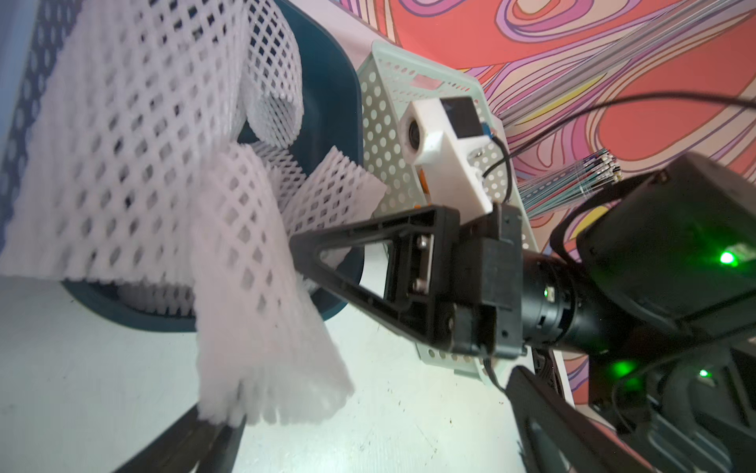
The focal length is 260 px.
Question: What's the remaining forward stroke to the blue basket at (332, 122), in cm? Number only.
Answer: 23.2

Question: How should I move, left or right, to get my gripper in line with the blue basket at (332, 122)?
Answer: left

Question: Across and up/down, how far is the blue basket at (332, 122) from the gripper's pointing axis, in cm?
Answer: left: 5.0 and up: 5.9

